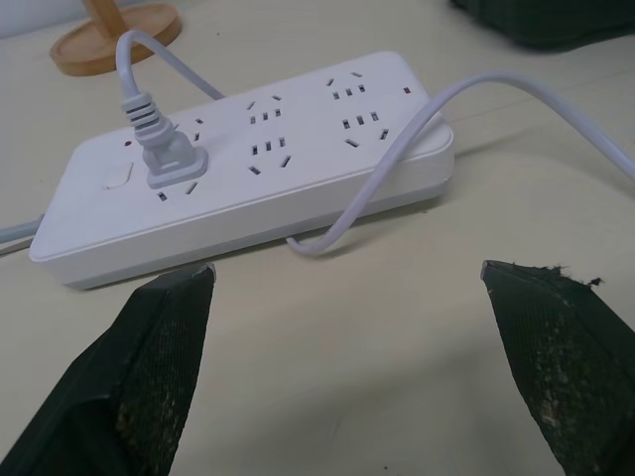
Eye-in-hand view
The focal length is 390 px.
Prompt: am i right that the point at (51, 37) is further from camera than the point at (213, 145)
Answer in JSON.
Response: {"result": true}

Prompt: how far is it the point at (303, 267) to the point at (120, 204)
Use inches. Answer in JSON.
Response: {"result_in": 3.4}

Prompt: i need the depth for the point at (589, 202)
Use inches. Answer in JSON.
Response: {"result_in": 6.5}

Prompt: How much extra distance from the camera does the point at (230, 261) have compared with the point at (359, 203)? Use inches. Answer in JSON.
Response: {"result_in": 1.1}

Prompt: How far back from the lens is the point at (303, 267)? Use inches. Answer in JSON.
Response: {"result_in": 6.7}

